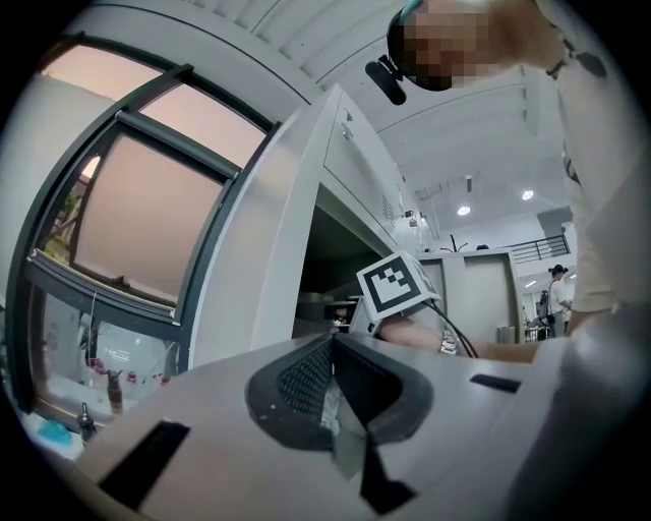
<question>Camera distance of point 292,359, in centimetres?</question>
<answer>7.0</answer>
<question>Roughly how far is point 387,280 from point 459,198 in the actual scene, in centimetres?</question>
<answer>602.3</answer>
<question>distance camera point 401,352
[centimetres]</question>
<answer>7.2</answer>
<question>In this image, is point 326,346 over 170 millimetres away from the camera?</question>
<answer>no</answer>
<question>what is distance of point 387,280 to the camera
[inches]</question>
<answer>6.6</answer>
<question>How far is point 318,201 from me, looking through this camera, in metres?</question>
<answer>0.187</answer>
